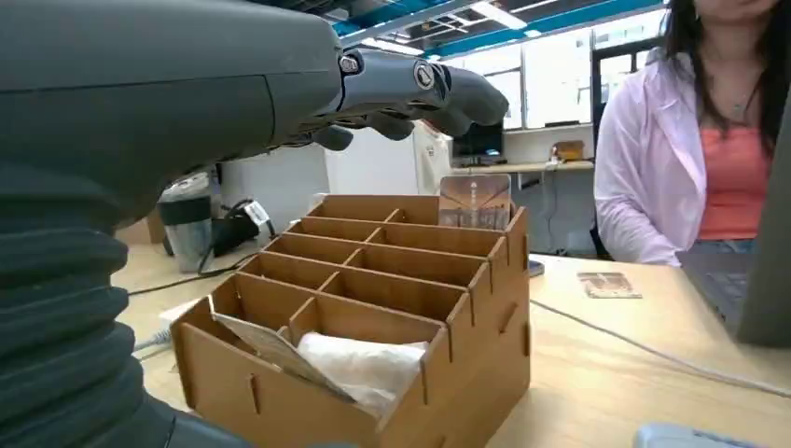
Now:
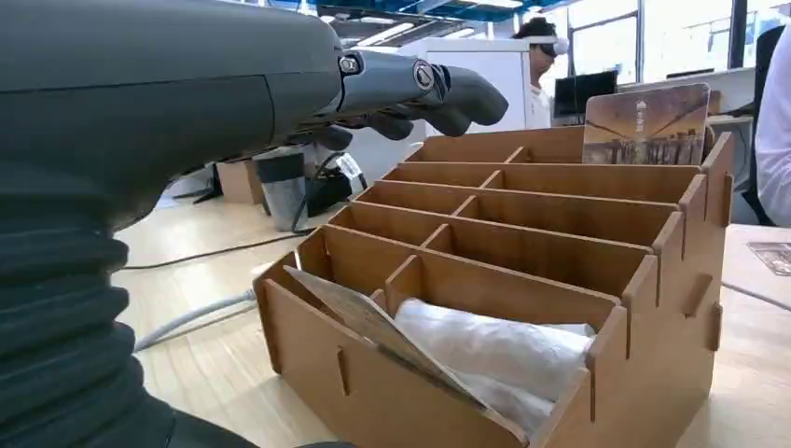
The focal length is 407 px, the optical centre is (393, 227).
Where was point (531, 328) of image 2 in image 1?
[391, 347]
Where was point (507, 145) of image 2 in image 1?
[389, 206]
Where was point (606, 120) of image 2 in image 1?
[453, 194]
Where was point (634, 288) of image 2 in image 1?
[453, 315]
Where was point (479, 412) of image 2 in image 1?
[352, 405]
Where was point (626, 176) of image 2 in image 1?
[460, 236]
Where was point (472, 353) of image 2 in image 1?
[352, 368]
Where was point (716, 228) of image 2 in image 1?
[519, 271]
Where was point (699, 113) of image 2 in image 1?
[506, 193]
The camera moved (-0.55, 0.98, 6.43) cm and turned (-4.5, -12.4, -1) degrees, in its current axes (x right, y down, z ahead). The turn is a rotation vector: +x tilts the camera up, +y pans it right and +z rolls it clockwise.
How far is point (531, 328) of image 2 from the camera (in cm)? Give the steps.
Match in image 1: (391, 347)
Lens distortion: small
Without the rotation = (391, 347) rotated by (4.5, 12.4, 1) degrees = (478, 316)
Disparity in x = 478 - 531 = -53 px
Pixels from centre = 478 - 393 = 85 px
Depth = (focal length * move right - pixels from centre * move ahead) / disparity = (407 * (-0.55) - 85 * 6.43) / (-53) = (-223.85 - 546.55) / (-53) = -770.4 / (-53) = 14.5 cm
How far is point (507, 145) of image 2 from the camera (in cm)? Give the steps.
Match in image 1: (389, 206)
Lens distortion: small
Without the rotation = (389, 206) rotated by (4.5, 12.4, 1) degrees = (479, 174)
Disparity in y = 174 - 145 = 29 px
Pixels from centre = 174 - 227 = -53 px
Depth = (focal length * move down - pixels from centre * move ahead) / disparity = (407 * 0.98 - (-53) * 6.43) / 29 = (398.86 - (-340.79)) / 29 = 739.65 / 29 = 25.5 cm
